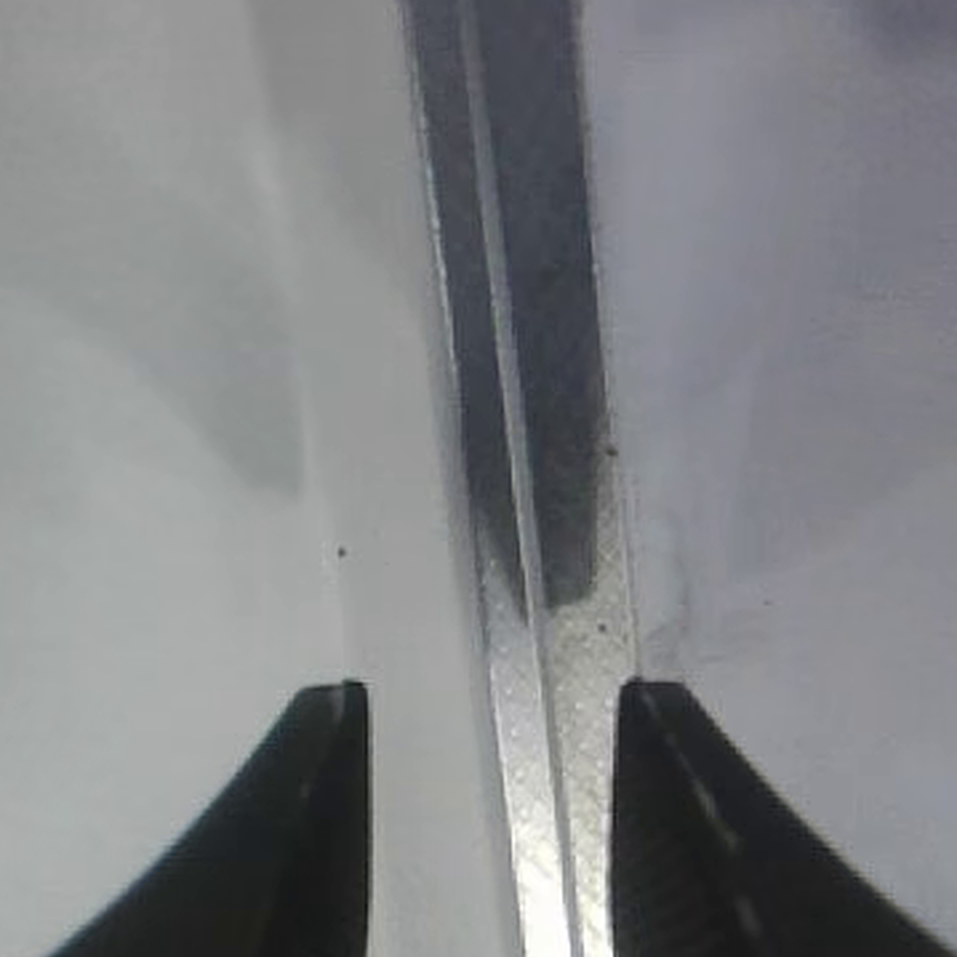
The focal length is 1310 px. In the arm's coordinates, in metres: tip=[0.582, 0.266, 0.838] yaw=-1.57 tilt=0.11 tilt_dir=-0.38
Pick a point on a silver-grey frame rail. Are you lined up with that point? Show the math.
Silver-grey frame rail: pixel (537, 641)
Going straight down, the gripper lands at: (480, 637)
Error right in the image ≈ 0.007 m
Error up in the image ≈ 0.000 m
Image right, in the arm's axes = (cos(yaw), sin(yaw)) = (cos(-1.57), sin(-1.57)) = (0.001, -1.000)
Image up, in the arm's axes = (-sin(yaw), cos(yaw)) = (1.000, 0.001)
Move = error right * image right + error up * image up = 0.007 * (0.001, -1.000) + 0.000 * (1.000, 0.001) = (0.000, -0.007) m
New position = tip + move = (0.582, 0.266) + (0.000, -0.007) = (0.582, 0.259) m
Length of the move = sqrt(0.000^2 + (-0.007)^2) = 0.007 m
Lined up (within 0.02 m)? 0.007 < 0.02, so yes
